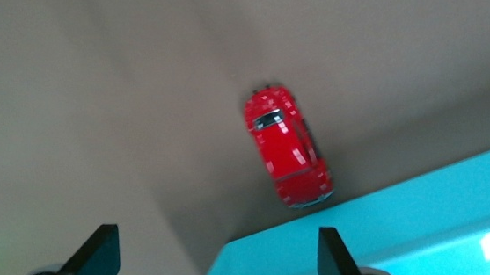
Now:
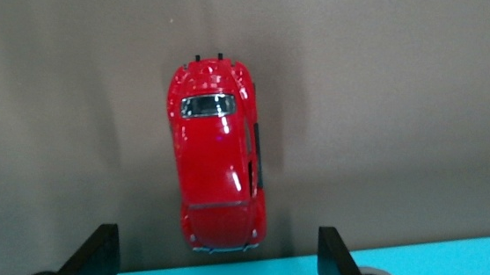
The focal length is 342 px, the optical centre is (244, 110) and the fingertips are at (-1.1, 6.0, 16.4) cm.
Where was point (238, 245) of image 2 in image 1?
[316, 198]
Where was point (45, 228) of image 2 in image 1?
[203, 217]
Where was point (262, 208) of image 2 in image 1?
[325, 169]
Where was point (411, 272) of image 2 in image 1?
[439, 189]
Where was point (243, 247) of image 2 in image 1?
[320, 198]
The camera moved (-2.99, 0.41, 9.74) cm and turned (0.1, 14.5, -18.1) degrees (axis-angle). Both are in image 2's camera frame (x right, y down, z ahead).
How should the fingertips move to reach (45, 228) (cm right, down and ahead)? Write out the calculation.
Match in image 1: (203, 217)
Lens distortion: small
Corrected for the turn = (203, 217) rotated by (-0.1, -14.5, 18.1) degrees = (77, 192)
Disparity in y = 192 - 228 = -36 px
Pixels from centre = 192 - 110 = 82 px
Depth = (focal length * move down - pixels from centre * move ahead) / disparity = (342 * 0.41 - 82 * 9.74) / (-36) = (140.22 - 798.68) / (-36) = -658.46 / (-36) = 18.3 cm
Right of the camera: about -10.8 cm
Down from the camera: about 6.4 cm
From the fingertips = (right, down, depth) - fingertips = (-10.8, 6.4, 18.3) - (-1.1, 6.0, 16.4) = (-9.7, 0.4, 1.9) cm
Between the fingers? no
